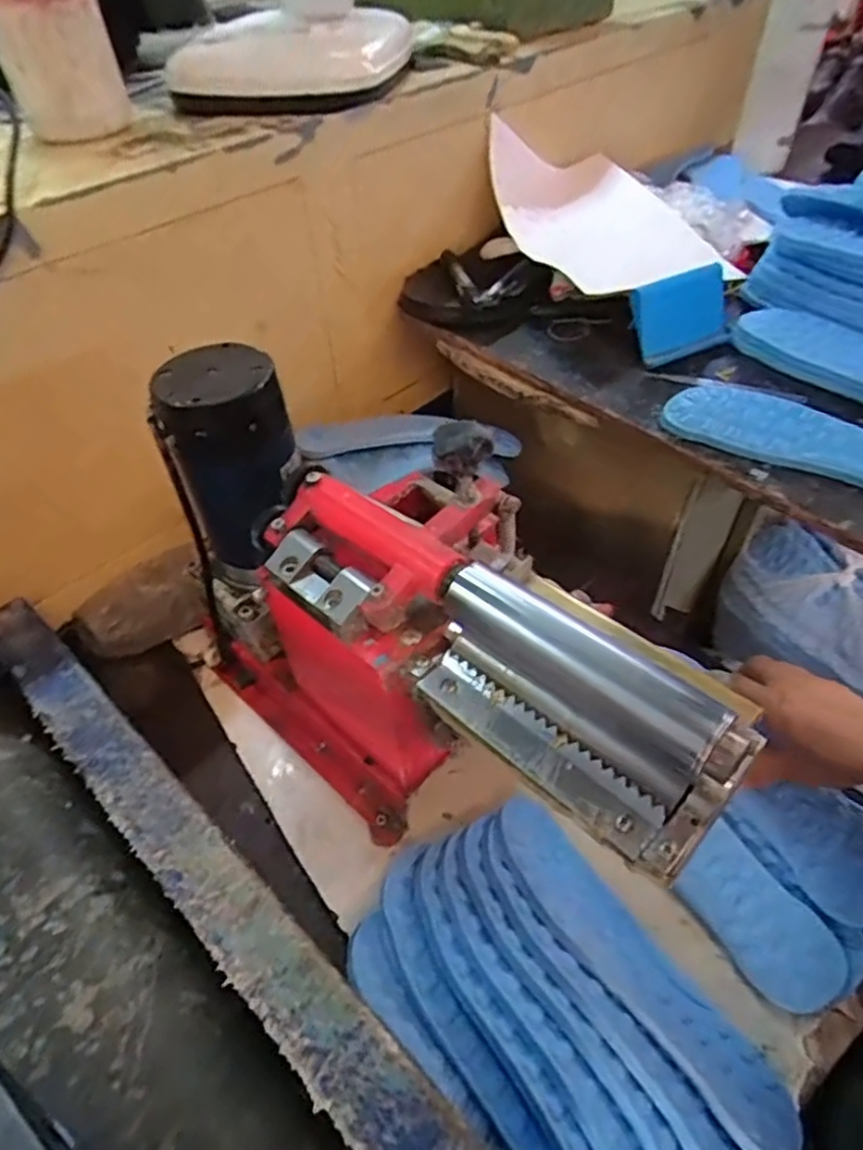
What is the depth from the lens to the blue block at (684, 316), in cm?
65.8
